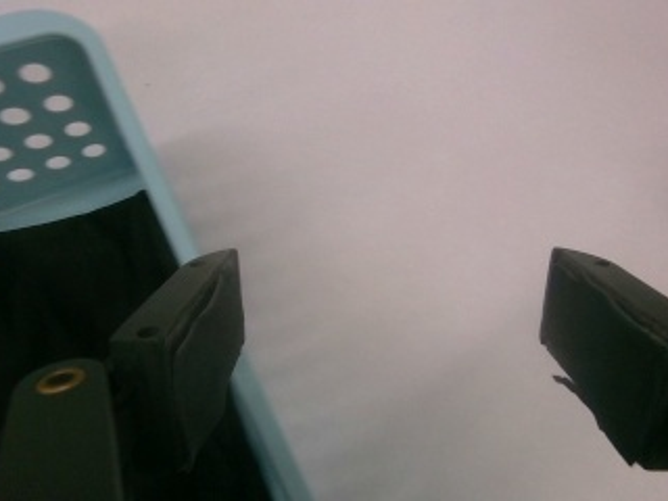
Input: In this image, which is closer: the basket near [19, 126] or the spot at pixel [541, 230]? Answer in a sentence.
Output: Out of the basket near [19, 126] and the spot at pixel [541, 230], closest to the camera is the basket near [19, 126].
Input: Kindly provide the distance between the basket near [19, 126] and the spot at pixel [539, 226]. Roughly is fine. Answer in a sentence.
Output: Between the basket near [19, 126] and the spot at pixel [539, 226], the distance is 242 mm.
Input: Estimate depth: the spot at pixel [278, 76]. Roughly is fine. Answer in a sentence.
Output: From the viewpoint of this photo, the spot at pixel [278, 76] is 246 mm away.
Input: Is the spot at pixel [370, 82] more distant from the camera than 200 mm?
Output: Yes
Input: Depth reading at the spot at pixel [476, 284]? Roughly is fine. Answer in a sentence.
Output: The spot at pixel [476, 284] sits 228 mm from the camera.
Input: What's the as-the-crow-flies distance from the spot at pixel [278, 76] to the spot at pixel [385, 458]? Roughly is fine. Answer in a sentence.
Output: From the spot at pixel [278, 76] to the spot at pixel [385, 458] it is 200 mm.
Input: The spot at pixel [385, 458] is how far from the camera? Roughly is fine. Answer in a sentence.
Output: The spot at pixel [385, 458] is at a depth of 197 mm.
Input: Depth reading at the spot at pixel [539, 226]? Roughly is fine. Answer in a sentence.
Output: Measured from the camera, the spot at pixel [539, 226] is 243 mm away.
